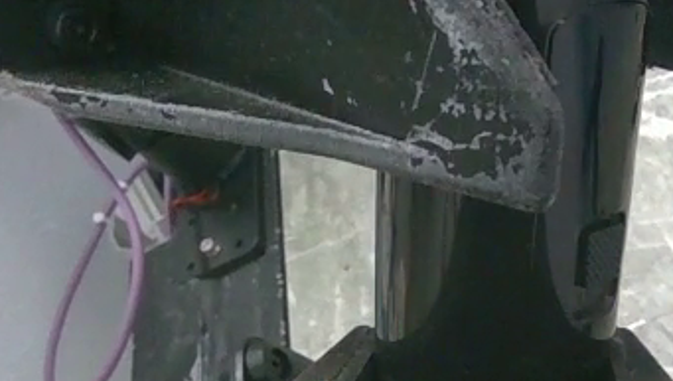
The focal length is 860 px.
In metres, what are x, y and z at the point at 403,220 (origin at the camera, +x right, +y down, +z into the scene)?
(0.009, 0.004, 0.114)

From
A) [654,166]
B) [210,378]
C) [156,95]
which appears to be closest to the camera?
[156,95]

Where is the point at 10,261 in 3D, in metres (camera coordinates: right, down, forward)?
(-0.258, 0.060, 0.764)

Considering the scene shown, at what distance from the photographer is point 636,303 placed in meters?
0.425

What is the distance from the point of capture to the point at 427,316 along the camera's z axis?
113 millimetres

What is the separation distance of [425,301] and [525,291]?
0.53 inches

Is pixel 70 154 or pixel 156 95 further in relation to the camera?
pixel 70 154

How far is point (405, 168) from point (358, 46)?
1.5 centimetres

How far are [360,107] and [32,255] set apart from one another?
2.275ft

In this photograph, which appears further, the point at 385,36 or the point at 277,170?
the point at 277,170

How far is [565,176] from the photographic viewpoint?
0.330ft

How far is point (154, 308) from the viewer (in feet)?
2.067

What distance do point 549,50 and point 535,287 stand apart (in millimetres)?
30

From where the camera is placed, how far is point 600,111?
10.0cm

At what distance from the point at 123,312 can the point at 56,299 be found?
0.081 m

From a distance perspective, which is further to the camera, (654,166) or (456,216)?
(654,166)

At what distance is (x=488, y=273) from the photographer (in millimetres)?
107

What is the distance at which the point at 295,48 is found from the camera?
0.361ft

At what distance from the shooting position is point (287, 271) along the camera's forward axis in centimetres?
58.6

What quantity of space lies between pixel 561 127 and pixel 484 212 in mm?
15

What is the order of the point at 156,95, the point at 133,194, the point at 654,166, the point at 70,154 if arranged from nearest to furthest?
the point at 156,95 < the point at 654,166 < the point at 133,194 < the point at 70,154

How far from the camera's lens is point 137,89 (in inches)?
4.85

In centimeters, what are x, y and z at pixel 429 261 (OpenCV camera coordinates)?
(1.2, 0.9, 11.0)
